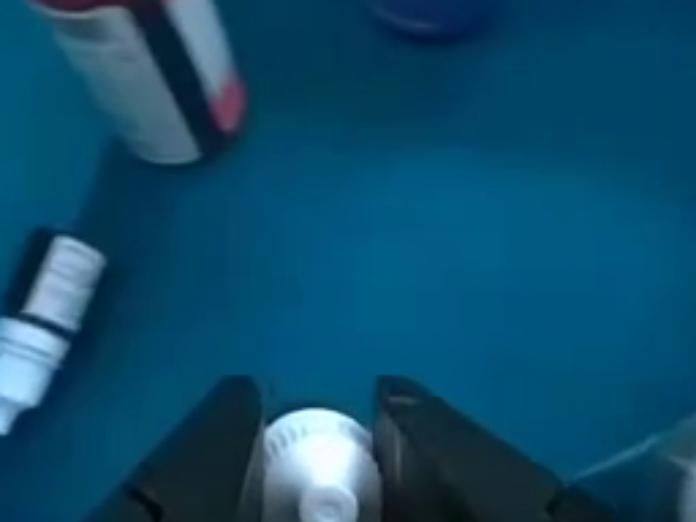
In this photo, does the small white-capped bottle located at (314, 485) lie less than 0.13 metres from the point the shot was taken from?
Yes.
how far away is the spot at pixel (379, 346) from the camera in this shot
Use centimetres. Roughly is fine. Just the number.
21
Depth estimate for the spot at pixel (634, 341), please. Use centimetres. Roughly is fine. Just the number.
20
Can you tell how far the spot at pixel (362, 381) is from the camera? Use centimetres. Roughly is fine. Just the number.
21
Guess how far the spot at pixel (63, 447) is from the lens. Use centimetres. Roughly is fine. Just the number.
20
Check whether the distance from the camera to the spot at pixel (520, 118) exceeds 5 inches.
Yes.
